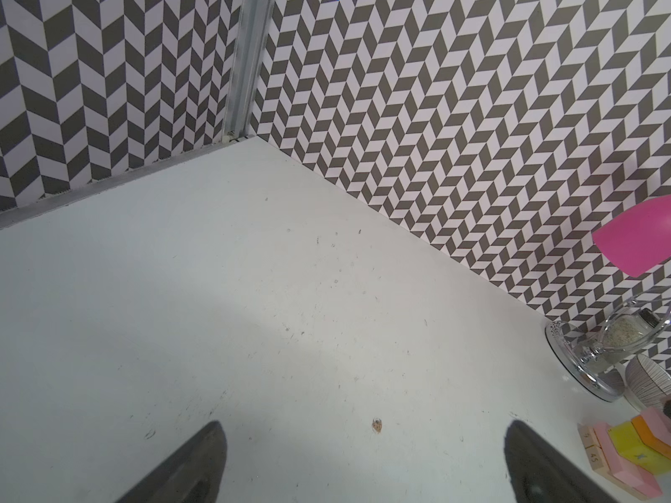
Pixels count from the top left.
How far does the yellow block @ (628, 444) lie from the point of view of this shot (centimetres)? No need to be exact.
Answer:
33 cm
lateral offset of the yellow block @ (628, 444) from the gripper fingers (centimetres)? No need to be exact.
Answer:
32 cm right
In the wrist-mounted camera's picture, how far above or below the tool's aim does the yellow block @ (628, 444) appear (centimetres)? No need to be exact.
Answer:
23 cm down
